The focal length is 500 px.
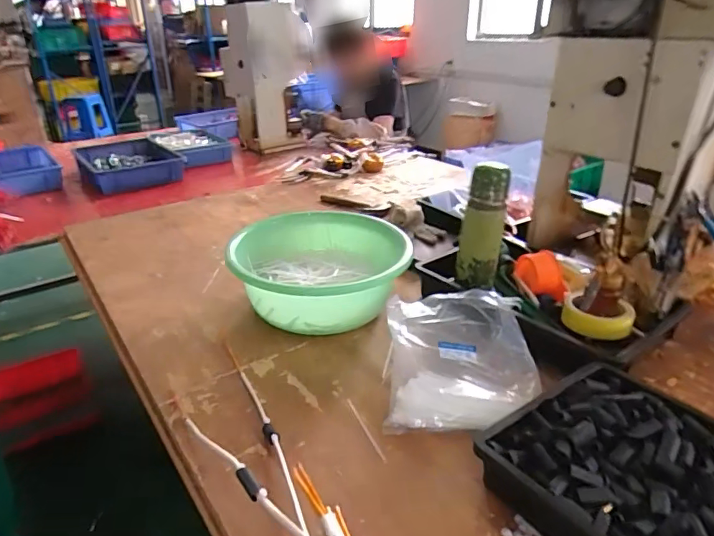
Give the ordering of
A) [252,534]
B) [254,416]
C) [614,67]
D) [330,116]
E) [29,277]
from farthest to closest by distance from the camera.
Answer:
1. [29,277]
2. [330,116]
3. [614,67]
4. [254,416]
5. [252,534]

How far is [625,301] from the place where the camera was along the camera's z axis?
2.616 ft

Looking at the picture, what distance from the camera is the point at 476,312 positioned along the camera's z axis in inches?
30.05

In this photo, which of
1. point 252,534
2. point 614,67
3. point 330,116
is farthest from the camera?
point 330,116

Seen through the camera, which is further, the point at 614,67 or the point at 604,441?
the point at 614,67

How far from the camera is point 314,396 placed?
0.687 metres

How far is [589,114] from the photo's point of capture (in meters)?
0.891

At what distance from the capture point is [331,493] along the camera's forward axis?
54.8 centimetres

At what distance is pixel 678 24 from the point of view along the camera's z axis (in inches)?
30.15

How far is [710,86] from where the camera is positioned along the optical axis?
76.2 cm

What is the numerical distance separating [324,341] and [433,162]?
112.2 centimetres

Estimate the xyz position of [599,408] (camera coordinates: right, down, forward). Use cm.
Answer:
(27.2, 15.9, 58.5)

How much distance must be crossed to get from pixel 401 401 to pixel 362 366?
0.106 meters

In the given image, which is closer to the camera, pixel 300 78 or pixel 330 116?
pixel 330 116

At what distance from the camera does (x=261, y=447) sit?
0.598m

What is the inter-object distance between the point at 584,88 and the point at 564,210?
31.0cm

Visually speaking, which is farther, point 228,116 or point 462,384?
point 228,116

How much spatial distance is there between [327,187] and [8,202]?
869 millimetres

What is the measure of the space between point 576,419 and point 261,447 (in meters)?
0.364

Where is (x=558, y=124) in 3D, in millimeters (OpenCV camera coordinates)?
(360, -258, 927)

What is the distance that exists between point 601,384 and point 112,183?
1429 mm

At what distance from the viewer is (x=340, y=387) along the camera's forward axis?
0.703 meters

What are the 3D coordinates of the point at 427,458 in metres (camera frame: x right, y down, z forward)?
(0.084, 0.228, 0.604)
